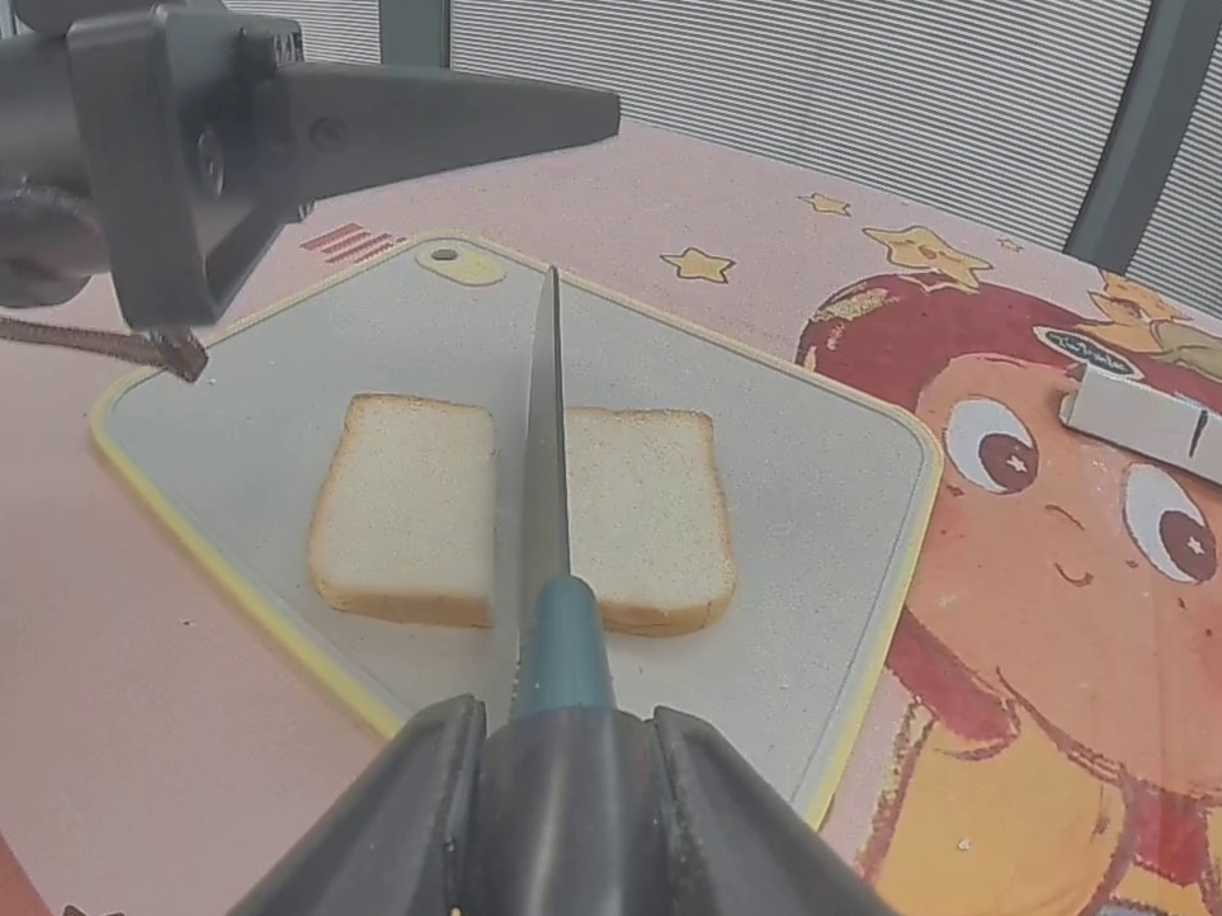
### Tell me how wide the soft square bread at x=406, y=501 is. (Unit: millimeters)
Best guess: 49 mm.

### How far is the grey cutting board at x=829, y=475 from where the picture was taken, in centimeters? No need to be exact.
Its depth is about 21 cm.

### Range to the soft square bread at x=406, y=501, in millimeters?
About 175 mm.

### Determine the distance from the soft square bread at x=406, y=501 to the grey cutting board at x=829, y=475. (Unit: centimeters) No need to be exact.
About 14 cm.

